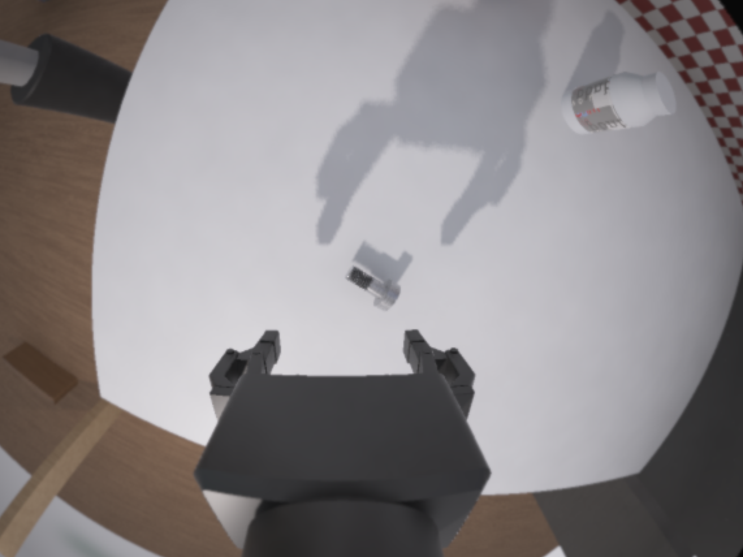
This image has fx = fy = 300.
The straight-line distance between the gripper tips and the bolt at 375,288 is 4.8 cm.
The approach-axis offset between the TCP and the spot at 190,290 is 5.2 cm.
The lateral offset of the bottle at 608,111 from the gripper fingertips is 19.7 cm right.
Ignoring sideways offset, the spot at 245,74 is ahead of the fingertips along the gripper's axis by 5.4 cm.
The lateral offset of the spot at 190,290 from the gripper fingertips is 12.4 cm left.
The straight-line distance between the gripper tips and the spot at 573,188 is 23.9 cm.
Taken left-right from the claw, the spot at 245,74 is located 7.2 cm left.
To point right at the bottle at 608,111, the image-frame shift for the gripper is up.
